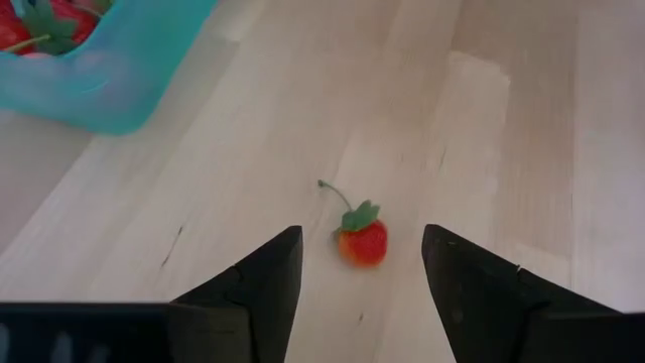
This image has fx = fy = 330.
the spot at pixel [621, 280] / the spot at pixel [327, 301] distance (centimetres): 16.5
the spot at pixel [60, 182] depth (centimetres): 16.9
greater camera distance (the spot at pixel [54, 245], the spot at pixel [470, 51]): spot at pixel [470, 51]
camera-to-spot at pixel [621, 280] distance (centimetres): 17.9
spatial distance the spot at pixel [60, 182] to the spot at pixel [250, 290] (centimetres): 16.4
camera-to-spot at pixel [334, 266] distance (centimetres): 16.6
